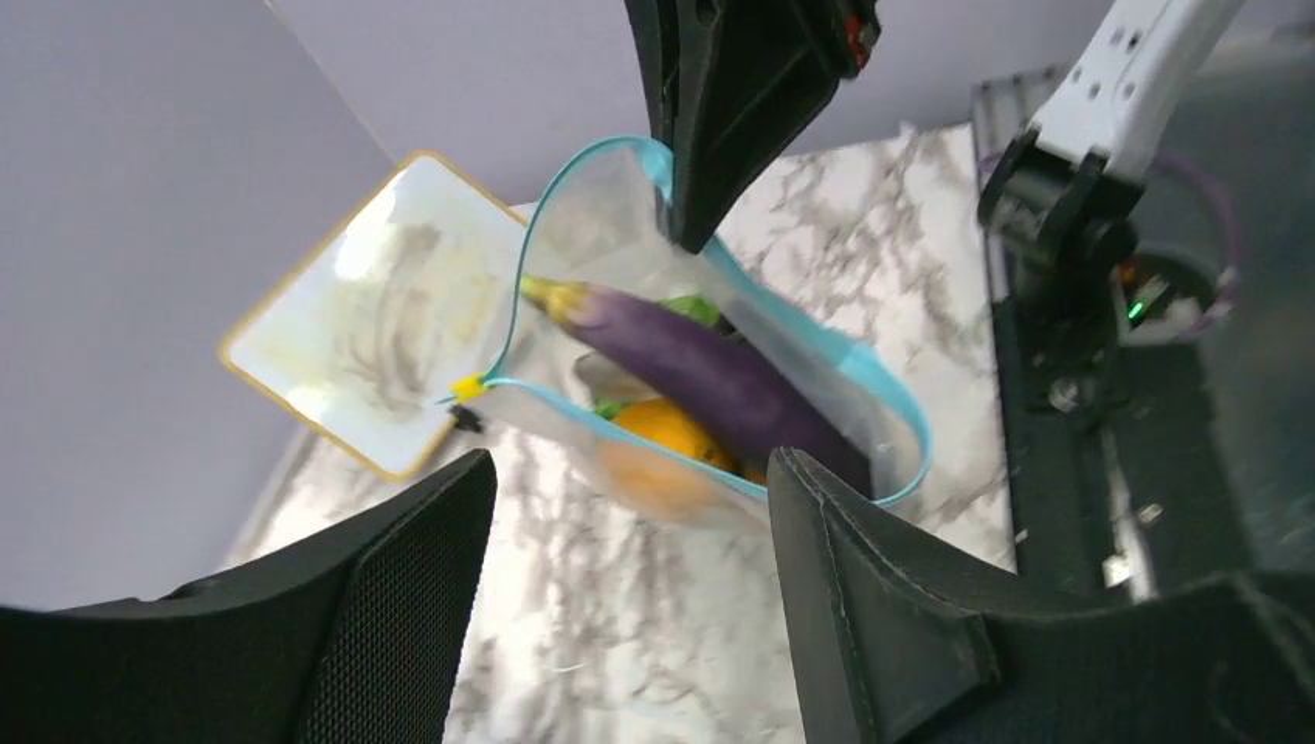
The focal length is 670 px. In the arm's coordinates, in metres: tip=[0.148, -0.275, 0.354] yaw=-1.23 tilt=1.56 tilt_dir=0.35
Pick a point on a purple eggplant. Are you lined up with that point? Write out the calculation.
Purple eggplant: at (709, 372)
Spot straight below the gripper: below the picture
Gap right in the picture ≈ -0.007 m
Gap up in the picture ≈ 0.103 m
Picture right, in the arm's axes = (cos(yaw), sin(yaw)) = (cos(-1.23), sin(-1.23)) = (0.334, -0.942)
Picture up, in the arm's axes = (-sin(yaw), cos(yaw)) = (0.942, 0.334)
Move = gap right * picture right + gap up * picture up = -0.007 * (0.334, -0.942) + 0.103 * (0.942, 0.334) = (0.095, 0.041) m
Target = tip + move = (0.148, -0.275) + (0.095, 0.041) = (0.243, -0.234) m
Distance to move = sqrt(0.095^2 + 0.041^2) = 0.103 m
Lined up (within 0.02 m)? 0.103 >= 0.02, so no
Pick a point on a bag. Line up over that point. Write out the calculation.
Bag: at (650, 458)
Spot straight below the gripper: below the picture
Gap right in the picture ≈ -0.035 m
Gap up in the picture ≈ 0.070 m
Picture right, in the arm's axes = (cos(yaw), sin(yaw)) = (cos(-1.23), sin(-1.23)) = (0.334, -0.942)
Picture up, in the arm's axes = (-sin(yaw), cos(yaw)) = (0.942, 0.334)
Move = gap right * picture right + gap up * picture up = -0.035 * (0.334, -0.942) + 0.070 * (0.942, 0.334) = (0.054, 0.056) m
Target = tip + move = (0.148, -0.275) + (0.054, 0.056) = (0.202, -0.219) m
Distance to move = sqrt(0.054^2 + 0.056^2) = 0.078 m
Lined up to begin with (within 0.02 m)? 0.078 >= 0.02, so no
